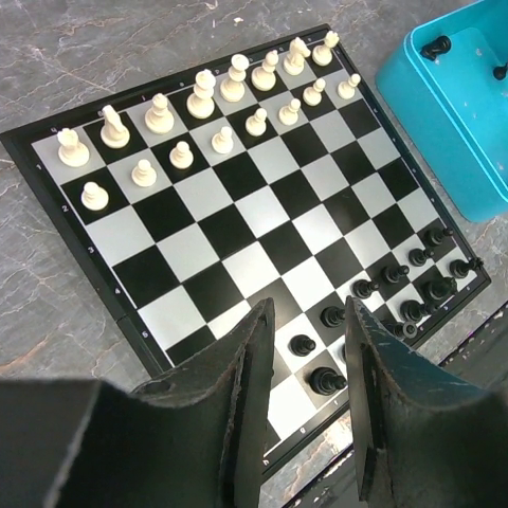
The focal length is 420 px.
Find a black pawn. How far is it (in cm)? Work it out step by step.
Location: (325, 381)
Edges: (321, 367), (332, 392)
Apparent size = sqrt((332 - 321)^2 + (392 - 367)^2) = 27 px
Actual size: about 2.0 cm
Distance from the camera = focal length * actual size / apparent size = 420 * 2.0 / 27 = 31.1 cm
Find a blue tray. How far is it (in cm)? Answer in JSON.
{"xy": [496, 140], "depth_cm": 44.5}
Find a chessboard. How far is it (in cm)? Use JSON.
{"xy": [315, 205], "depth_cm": 33.1}
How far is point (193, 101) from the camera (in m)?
0.303
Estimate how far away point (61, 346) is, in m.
0.262
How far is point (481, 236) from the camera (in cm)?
40.9
